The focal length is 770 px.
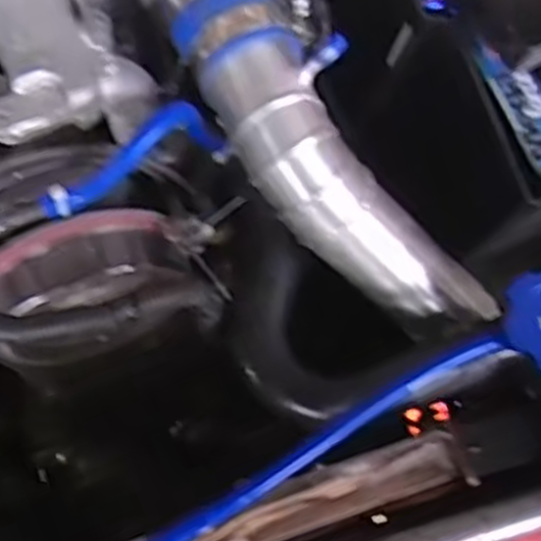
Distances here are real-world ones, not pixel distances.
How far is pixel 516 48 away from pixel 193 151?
22.9cm

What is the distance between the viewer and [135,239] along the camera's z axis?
54.6 cm

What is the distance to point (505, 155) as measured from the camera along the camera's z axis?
0.544 meters

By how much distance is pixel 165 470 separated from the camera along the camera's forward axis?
2.817 feet

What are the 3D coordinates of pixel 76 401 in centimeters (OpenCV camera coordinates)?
(-21.5, 14.5, 83.1)

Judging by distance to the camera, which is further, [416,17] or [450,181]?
[450,181]

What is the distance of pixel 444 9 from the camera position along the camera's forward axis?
1.907 feet

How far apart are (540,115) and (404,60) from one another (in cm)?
14.4

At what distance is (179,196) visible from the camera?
0.594 metres

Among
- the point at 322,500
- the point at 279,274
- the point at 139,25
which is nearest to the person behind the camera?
the point at 322,500

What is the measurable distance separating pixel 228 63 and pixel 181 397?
1.404ft

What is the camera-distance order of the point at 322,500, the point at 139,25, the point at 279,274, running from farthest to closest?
the point at 139,25 → the point at 279,274 → the point at 322,500

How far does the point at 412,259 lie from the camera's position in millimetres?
557

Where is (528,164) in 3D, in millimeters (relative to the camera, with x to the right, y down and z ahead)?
(175, -70, 563)

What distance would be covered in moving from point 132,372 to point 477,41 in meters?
0.477

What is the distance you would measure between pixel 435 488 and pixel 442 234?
0.918 feet

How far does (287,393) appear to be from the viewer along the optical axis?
544 mm

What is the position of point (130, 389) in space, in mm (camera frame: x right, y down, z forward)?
(-157, 133, 843)

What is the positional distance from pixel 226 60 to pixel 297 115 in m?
0.067

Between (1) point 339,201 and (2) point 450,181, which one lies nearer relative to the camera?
(1) point 339,201

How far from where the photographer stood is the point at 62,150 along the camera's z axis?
0.514 meters

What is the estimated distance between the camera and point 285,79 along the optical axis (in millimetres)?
523
